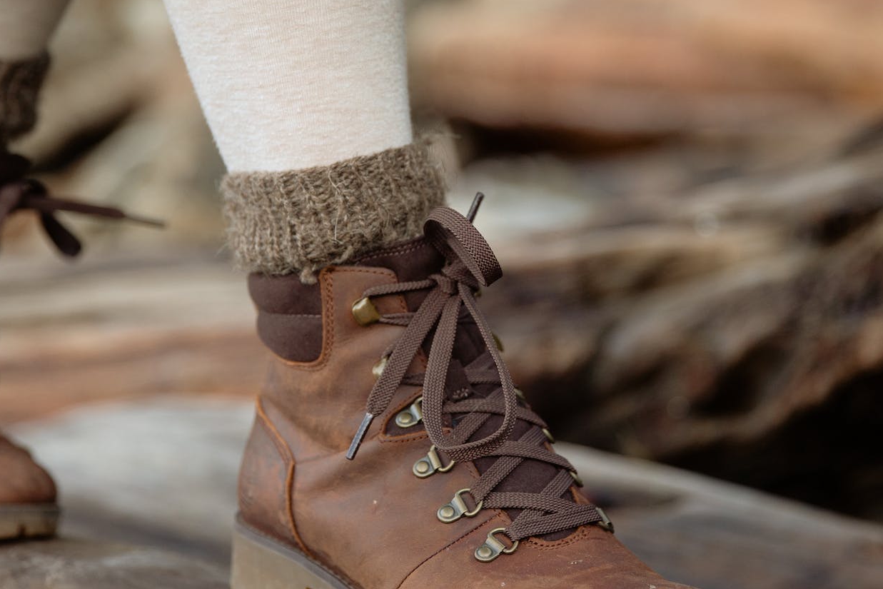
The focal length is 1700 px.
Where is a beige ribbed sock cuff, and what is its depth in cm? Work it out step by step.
Position in the image: (329, 210)
Opposite edges: (227, 235), (445, 184)
Apparent size = sqrt((445 - 227)**2 + (235 - 184)**2) = 224 px
Real size ~ 10.5 cm
Depth = focal length * real size / apparent size = 1700 * 10.5 / 224 = 79.7 cm
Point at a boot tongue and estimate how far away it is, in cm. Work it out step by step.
Position in the image: (463, 353)
Opposite edges: (399, 245), (559, 538)
Apparent size = sqrt((559 - 399)**2 + (538 - 245)**2) = 334 px
Real size ~ 15.9 cm
Depth = focal length * real size / apparent size = 1700 * 15.9 / 334 = 80.9 cm
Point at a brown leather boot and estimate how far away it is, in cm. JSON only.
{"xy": [446, 498], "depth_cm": 79.8}
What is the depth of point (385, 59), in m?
0.803
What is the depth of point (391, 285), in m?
0.810
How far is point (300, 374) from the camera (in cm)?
84.0
